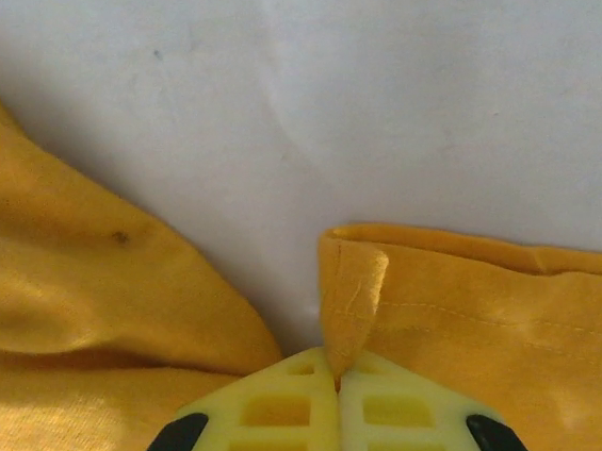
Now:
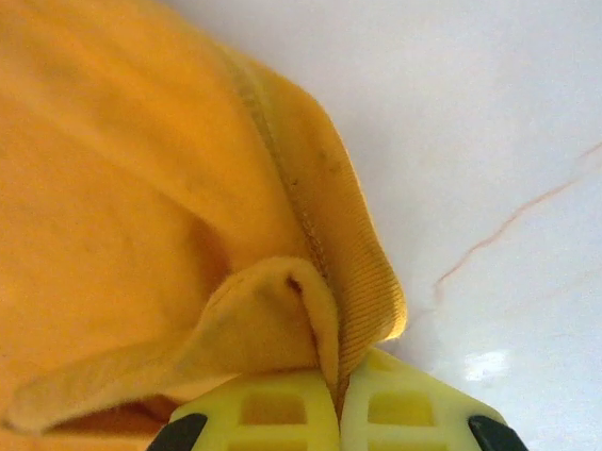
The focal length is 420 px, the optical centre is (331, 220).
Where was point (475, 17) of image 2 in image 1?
out of view
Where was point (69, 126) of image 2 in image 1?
out of view
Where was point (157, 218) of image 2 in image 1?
out of view
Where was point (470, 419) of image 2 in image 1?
on the gripper
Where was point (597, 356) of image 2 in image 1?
out of view
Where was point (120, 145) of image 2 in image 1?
out of view
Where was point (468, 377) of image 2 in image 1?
out of view
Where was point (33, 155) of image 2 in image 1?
out of view
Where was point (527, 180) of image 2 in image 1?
out of view
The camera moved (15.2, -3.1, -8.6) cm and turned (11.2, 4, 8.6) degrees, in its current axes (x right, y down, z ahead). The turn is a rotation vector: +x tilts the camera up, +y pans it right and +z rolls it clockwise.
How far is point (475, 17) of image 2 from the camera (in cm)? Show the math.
Match in image 1: out of view, so can't triangulate
Depth ≈ 15.1 cm
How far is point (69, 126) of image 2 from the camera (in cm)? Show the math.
Match in image 1: out of view, so can't triangulate
Depth ≈ 16.0 cm
